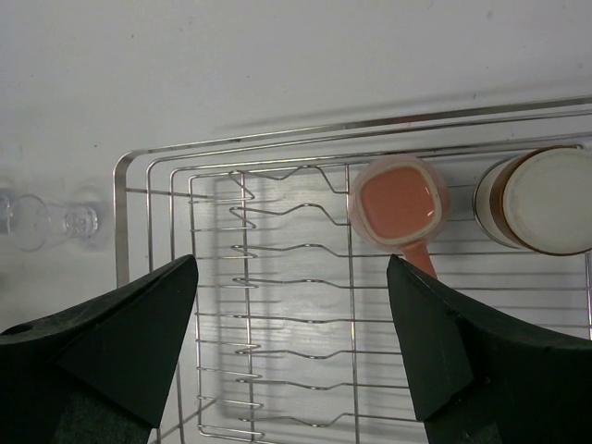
By how much, and which way, is the chrome dish rack at [120, 231] off to the side of the gripper?
To be in line with the chrome dish rack at [120, 231], the fingertips should slide 15.5 centimetres to the left.
Which side of the fingers is the brown cup at [540, 199] on, and how far over?
Laterally, the brown cup at [540, 199] lies away from the gripper tips by 15.1 centimetres to the right.
how far r the fingers from the pink mug at [398, 203]
The pink mug at [398, 203] lies roughly 10.5 centimetres from the fingertips.
